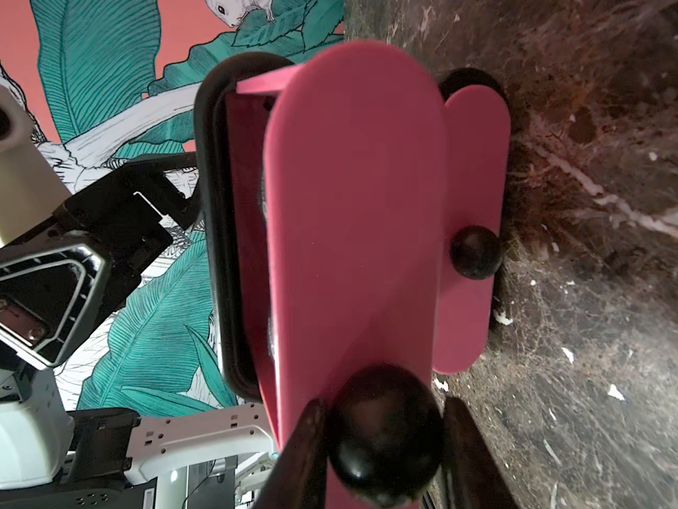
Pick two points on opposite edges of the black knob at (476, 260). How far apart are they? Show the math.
True span ~ 3.0 cm
Endpoints: (476, 226), (476, 279)
Apparent span = 279 - 226 = 53 px
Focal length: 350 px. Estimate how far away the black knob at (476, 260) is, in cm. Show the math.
Depth = focal length * true span / apparent span = 350 * 3.0 / 53 = 19.8 cm
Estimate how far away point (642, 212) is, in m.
0.15
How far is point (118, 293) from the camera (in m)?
0.24
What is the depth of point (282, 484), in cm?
6.5
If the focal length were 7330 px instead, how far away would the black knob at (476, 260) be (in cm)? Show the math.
Depth = focal length * true span / apparent span = 7330 * 3.0 / 53 = 414.9 cm
